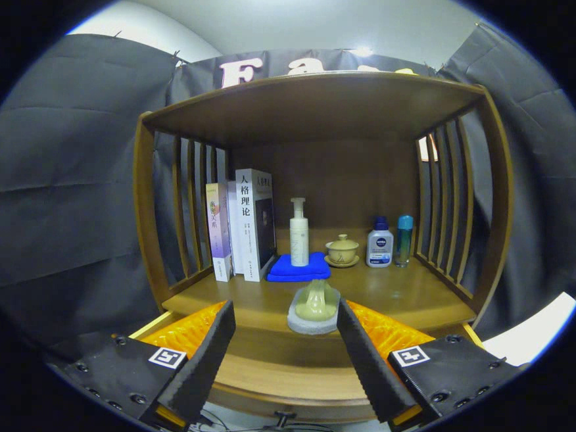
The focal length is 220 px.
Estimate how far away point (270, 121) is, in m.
0.39
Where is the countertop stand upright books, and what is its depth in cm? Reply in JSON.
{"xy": [244, 227], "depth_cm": 43.4}
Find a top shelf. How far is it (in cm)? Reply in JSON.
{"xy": [317, 102], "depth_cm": 30.9}
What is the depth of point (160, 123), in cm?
31.3
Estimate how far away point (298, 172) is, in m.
0.58
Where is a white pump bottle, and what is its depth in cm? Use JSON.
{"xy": [298, 233], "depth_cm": 49.5}
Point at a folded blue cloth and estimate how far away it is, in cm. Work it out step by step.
Pixel: (297, 269)
Edge pixels: (269, 270), (328, 265)
Size in the image = √((328 − 269)² + (270 − 265)²) = 59 px
True size ≈ 12.7 cm
Depth = focal length × true size ÷ size in the image = 220 × 12.7 ÷ 59 = 47.4 cm
